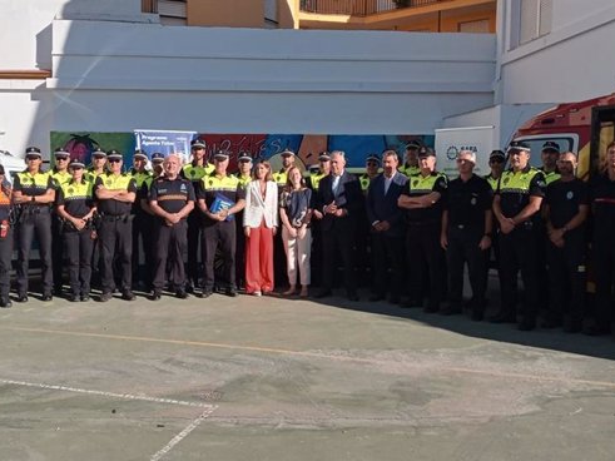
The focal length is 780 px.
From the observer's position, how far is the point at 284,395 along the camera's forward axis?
6.20 meters

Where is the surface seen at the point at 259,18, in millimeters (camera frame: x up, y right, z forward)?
(5813, -1305, 21320)

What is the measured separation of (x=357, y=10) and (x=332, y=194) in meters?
20.8

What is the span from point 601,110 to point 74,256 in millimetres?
6708

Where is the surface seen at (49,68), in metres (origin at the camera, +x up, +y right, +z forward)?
(3.55, -5.64, 16.78)

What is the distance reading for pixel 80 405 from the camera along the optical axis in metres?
5.85

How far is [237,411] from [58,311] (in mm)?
4653

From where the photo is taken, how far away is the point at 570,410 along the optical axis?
598 centimetres

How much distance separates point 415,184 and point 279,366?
12.1 feet

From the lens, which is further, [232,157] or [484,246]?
[232,157]

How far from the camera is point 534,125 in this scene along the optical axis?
1106 cm

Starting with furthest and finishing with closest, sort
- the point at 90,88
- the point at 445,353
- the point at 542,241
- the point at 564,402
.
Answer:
the point at 90,88, the point at 542,241, the point at 445,353, the point at 564,402

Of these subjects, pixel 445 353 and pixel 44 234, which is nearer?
pixel 445 353

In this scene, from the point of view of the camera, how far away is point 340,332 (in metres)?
8.57

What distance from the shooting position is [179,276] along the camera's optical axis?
34.6 feet

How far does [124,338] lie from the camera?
814 cm

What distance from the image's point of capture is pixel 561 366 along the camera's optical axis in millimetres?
7301

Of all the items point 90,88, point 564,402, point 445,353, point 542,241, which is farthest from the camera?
point 90,88

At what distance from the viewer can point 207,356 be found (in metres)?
7.42

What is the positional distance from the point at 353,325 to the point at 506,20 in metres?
11.6

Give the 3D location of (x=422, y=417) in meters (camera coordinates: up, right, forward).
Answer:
(-1.37, 0.84, 5.75)

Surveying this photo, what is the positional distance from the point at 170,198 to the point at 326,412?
5.15m
